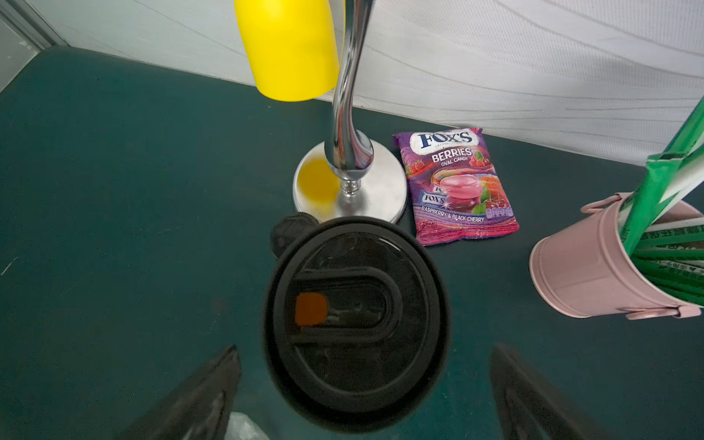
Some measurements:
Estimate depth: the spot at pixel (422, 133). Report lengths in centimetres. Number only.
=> 34.9
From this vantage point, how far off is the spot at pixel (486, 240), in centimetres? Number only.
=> 32.3
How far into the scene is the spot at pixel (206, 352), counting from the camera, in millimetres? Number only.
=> 268
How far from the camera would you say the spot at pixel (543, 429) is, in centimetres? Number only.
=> 6.1
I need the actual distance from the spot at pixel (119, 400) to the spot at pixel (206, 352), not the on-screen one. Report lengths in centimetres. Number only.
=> 8.0
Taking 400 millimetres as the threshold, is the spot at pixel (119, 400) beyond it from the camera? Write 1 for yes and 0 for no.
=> 0
